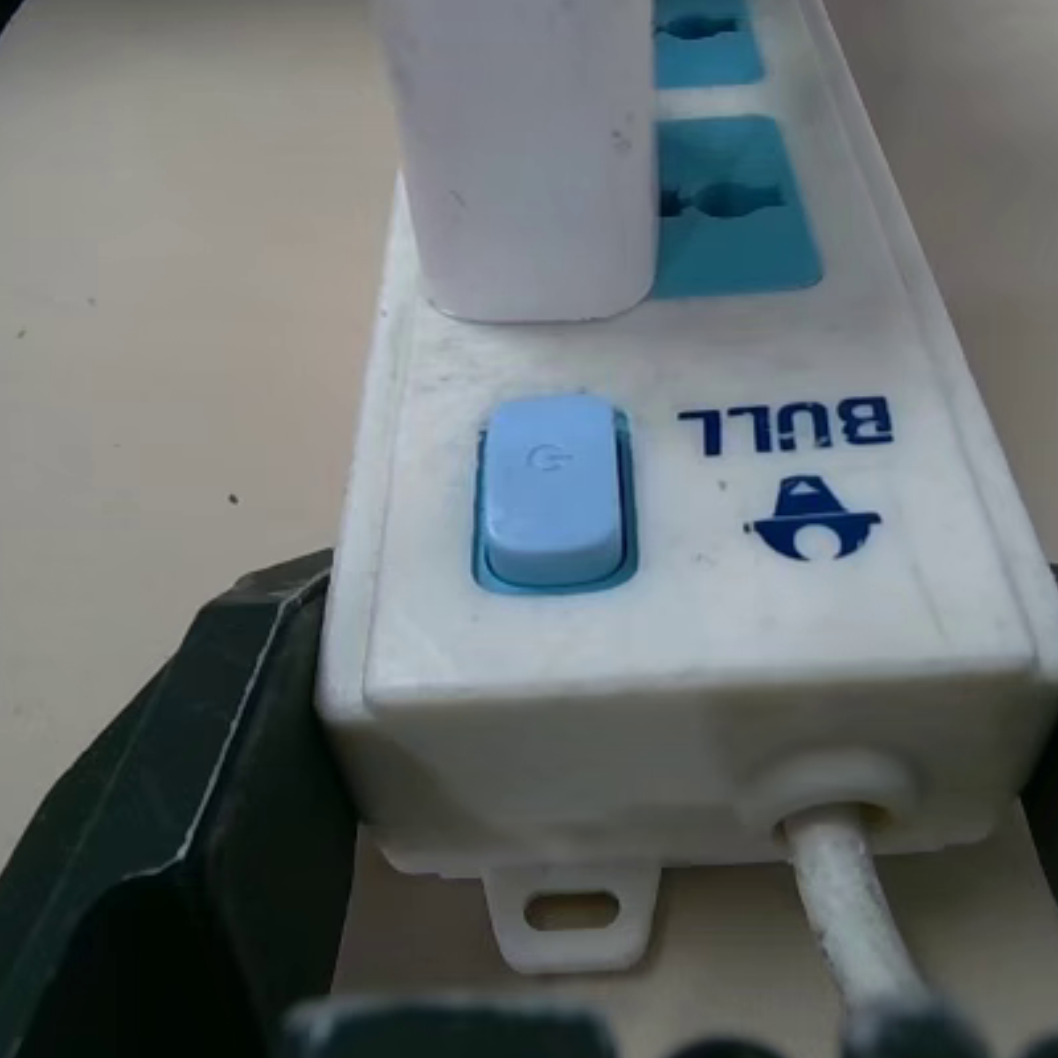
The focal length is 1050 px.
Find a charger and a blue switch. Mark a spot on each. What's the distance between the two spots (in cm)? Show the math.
Charger: at (511, 64), depth ≈ 8.2 cm
Blue switch: at (554, 493), depth ≈ 8.1 cm
Gap in the image plane ≈ 3.4 cm
Depth gap = 8.2 − 8.1 = 0.1 cm
Distance = √(gap in the image plane² + depth gap²) = √(3.4² + 0.1²) = 3.4 cm
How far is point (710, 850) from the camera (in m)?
0.09
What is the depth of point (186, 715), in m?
0.07
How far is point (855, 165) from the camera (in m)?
0.11
